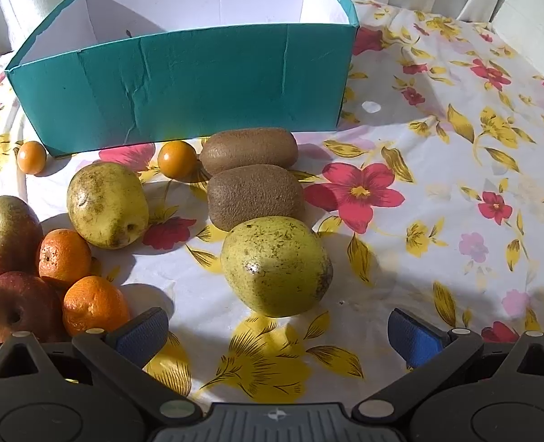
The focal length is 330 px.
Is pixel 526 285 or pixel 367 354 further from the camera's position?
pixel 526 285

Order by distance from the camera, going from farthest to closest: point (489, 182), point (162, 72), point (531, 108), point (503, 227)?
point (531, 108) → point (489, 182) → point (503, 227) → point (162, 72)

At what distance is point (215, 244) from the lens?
0.23 m

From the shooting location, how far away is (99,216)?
19.1cm

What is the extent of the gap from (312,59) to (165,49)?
0.11 metres

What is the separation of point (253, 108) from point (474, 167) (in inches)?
8.58

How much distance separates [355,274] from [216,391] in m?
0.12

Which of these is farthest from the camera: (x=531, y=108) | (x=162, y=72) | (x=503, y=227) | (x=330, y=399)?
(x=531, y=108)

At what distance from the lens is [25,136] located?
28.9 cm

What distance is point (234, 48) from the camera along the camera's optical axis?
0.21 meters

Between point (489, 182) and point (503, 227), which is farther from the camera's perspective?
point (489, 182)

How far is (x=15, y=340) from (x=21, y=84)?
22.9cm

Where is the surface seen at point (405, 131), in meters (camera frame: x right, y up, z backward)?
(0.129, 0.087, -0.302)

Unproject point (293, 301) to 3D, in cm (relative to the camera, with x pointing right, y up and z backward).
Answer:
(1.2, -4.3, -17.6)

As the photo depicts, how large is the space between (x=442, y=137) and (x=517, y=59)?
35.4cm

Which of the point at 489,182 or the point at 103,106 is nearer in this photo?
the point at 103,106

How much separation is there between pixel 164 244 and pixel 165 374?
0.301 ft

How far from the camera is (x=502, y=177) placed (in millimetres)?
284

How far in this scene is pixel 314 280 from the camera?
0.18 m

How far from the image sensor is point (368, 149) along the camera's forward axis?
287 mm

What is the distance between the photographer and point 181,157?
24.4 centimetres

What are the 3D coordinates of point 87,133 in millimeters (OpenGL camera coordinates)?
(-159, 76, -254)

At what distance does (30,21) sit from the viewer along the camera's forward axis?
37.3 centimetres
